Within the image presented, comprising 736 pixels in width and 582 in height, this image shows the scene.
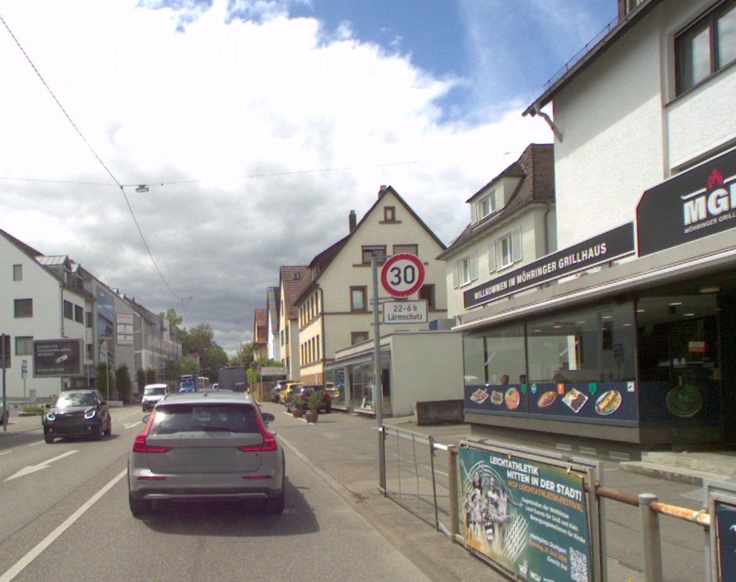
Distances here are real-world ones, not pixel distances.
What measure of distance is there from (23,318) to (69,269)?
6.45m

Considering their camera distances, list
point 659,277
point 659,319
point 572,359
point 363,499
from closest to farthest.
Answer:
point 363,499
point 659,277
point 659,319
point 572,359

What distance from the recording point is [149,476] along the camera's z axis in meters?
5.78

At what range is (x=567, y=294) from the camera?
472 inches

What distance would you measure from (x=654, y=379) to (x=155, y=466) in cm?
782

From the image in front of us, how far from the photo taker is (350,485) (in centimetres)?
861

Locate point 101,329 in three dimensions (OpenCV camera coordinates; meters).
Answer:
(-26.77, 3.41, 55.77)

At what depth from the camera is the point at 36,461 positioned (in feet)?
35.9

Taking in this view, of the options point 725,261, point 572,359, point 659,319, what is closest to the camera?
point 725,261

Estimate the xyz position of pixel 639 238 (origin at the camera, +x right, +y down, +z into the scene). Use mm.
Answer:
(3885, -676, 10575)

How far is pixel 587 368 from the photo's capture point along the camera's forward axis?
15.9 metres

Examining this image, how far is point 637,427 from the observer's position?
10.2m

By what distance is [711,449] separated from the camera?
396 inches

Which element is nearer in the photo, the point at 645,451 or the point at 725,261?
the point at 725,261

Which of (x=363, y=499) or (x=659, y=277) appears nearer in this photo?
(x=363, y=499)

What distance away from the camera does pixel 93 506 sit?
6.63m

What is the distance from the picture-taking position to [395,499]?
757cm

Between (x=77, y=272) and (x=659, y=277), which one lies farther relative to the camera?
(x=77, y=272)

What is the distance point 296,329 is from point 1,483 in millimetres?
45188

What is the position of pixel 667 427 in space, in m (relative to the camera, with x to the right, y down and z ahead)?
(4.32, 2.11, 10.20)

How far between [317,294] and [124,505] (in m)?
32.2

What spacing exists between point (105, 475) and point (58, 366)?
35236 millimetres

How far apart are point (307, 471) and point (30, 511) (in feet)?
16.4
